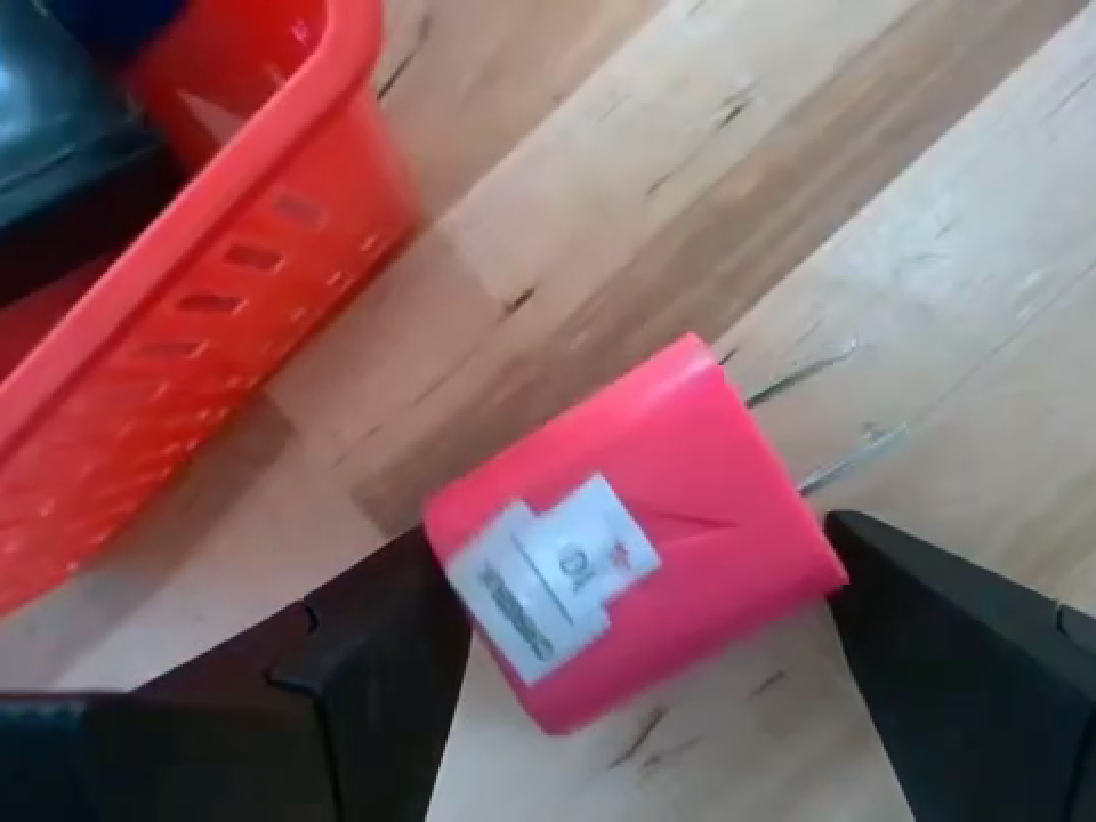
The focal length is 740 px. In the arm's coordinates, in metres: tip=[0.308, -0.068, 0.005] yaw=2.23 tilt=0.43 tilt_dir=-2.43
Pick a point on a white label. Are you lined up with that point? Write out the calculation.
White label: at (624, 537)
Where the gripper would land: (651, 545)
Error right in the picture ≈ -0.005 m
Error up in the picture ≈ 0.004 m
Picture right, in the arm's axes = (cos(yaw), sin(yaw)) = (cos(2.23), sin(2.23)) = (-0.612, 0.790)
Picture up, in the arm's axes = (-sin(yaw), cos(yaw)) = (-0.790, -0.612)
Move = error right × picture right + error up × picture up = -0.005 × (-0.612, 0.790) + 0.004 × (-0.790, -0.612) = (0.000, -0.006) m
Target = tip + move = (0.308, -0.068) + (0.000, -0.006) = (0.308, -0.074) m
Length of the move = √(0.000² + (-0.006)²) = 0.006 m
Lined up (within 0.02 m)? 0.006 < 0.02, so yes
